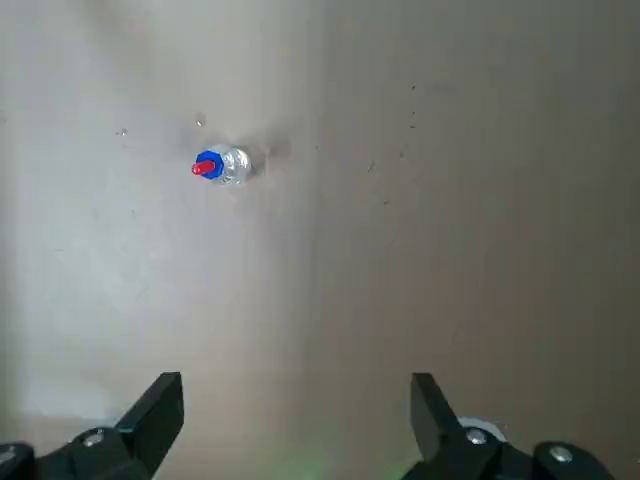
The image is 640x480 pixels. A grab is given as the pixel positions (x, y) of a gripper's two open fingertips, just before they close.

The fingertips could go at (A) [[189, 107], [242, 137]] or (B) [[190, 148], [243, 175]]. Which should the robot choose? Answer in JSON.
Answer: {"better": "B", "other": "misses"}

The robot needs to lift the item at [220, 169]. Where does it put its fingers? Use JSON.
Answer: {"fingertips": [[218, 187], [220, 144]]}

